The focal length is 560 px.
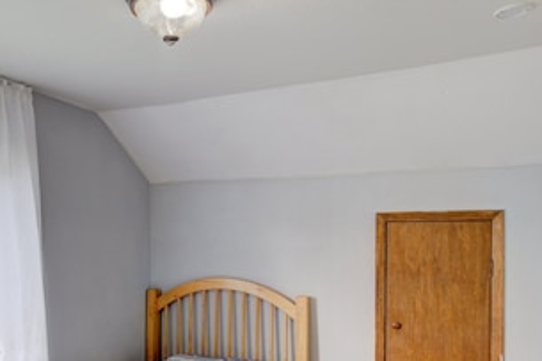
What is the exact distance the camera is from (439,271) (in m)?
3.44

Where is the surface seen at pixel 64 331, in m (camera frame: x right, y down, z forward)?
(-1.17, 0.86, 2.98)

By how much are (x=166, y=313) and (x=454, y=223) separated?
1.92 metres

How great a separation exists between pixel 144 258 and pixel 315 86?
174 centimetres

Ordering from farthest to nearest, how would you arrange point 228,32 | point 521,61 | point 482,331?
1. point 482,331
2. point 521,61
3. point 228,32

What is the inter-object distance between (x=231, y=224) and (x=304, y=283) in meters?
0.63

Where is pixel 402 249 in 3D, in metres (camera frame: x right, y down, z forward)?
(0.76, 0.42, 3.51)

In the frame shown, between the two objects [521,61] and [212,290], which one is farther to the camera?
[212,290]

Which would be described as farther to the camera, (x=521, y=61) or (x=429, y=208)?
(x=429, y=208)

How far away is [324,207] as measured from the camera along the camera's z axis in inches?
144

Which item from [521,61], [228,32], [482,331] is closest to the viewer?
[228,32]

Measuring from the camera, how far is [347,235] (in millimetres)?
3598

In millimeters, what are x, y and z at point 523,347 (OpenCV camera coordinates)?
(1335, 918, 3260)

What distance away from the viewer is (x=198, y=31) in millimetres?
2209

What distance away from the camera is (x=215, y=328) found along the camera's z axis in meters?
3.72

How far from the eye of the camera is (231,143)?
3.52 metres

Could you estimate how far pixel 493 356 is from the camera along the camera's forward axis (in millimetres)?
3283

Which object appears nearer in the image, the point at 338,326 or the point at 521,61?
the point at 521,61

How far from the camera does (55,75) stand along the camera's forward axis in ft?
8.59

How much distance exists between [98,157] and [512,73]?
2.23 m

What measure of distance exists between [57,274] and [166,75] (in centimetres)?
125

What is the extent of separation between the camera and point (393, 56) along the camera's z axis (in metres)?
2.65

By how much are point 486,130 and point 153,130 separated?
6.06 ft
